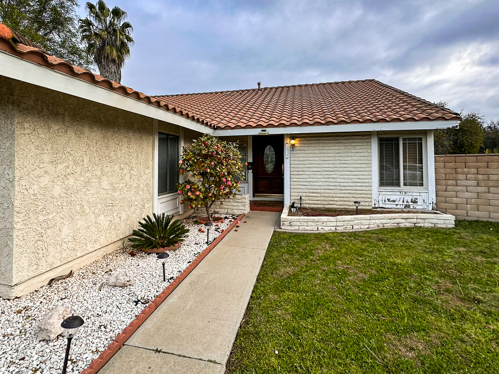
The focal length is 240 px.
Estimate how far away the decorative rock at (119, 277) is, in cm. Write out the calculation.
Edges: (109, 278), (134, 278)
Actual span ≈ 37.1 cm
Apparent span = 134 - 109 = 25 px
Distance from the camera = focal length × actual span / apparent span = 240 × 37.1 / 25 = 356.2 cm
